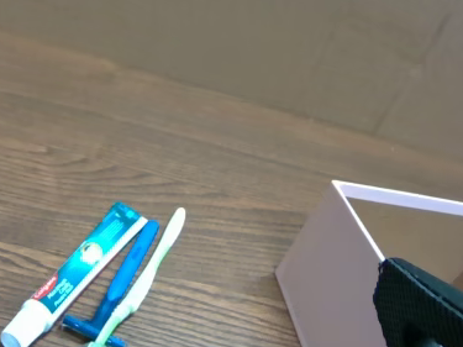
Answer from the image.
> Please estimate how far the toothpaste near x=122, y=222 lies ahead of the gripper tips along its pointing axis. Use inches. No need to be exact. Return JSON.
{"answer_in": 7}
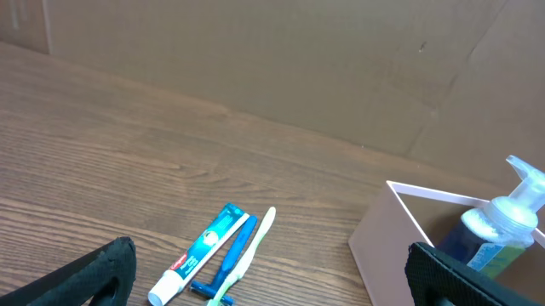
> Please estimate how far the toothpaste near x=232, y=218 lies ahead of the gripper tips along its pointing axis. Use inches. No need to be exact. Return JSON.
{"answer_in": 7}
